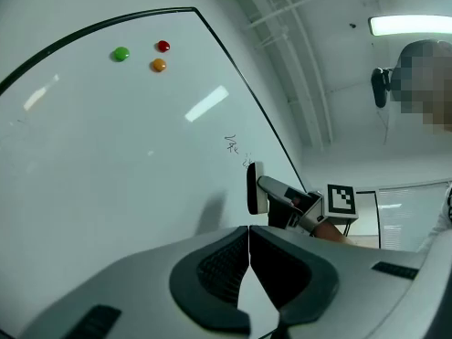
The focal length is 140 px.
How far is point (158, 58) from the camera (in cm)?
23.0
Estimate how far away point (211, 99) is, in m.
0.343
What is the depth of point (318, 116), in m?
2.276
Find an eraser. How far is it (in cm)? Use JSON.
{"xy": [254, 187], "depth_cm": 27.0}
